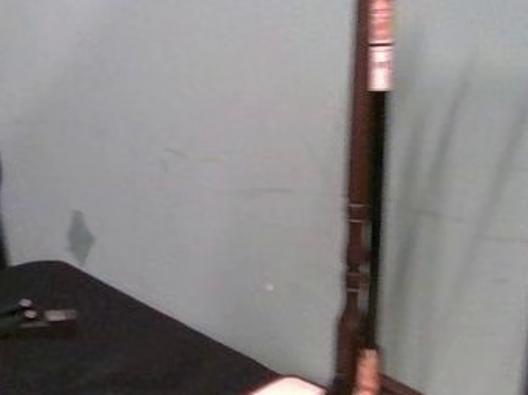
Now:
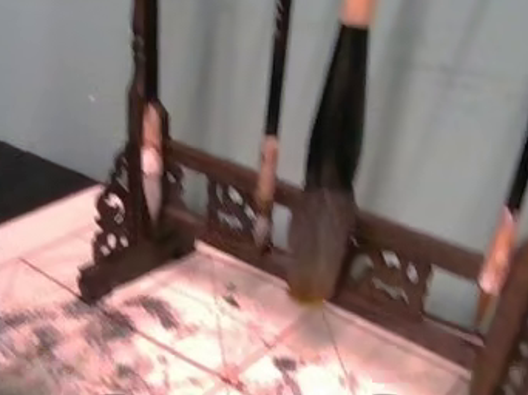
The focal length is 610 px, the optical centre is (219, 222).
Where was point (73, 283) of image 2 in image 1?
out of view
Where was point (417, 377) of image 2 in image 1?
out of view
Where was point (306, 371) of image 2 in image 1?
out of view
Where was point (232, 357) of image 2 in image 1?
out of view
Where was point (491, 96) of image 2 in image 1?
out of view
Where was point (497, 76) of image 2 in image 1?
out of view
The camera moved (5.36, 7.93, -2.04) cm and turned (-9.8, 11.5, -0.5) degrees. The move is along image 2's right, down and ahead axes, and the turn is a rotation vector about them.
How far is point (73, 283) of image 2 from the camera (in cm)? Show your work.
Same point in image 1: out of view, so can't triangulate
Estimated depth ≈ 44.3 cm
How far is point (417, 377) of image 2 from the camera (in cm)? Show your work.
Same point in image 1: out of view, so can't triangulate
Estimated depth ≈ 36.6 cm
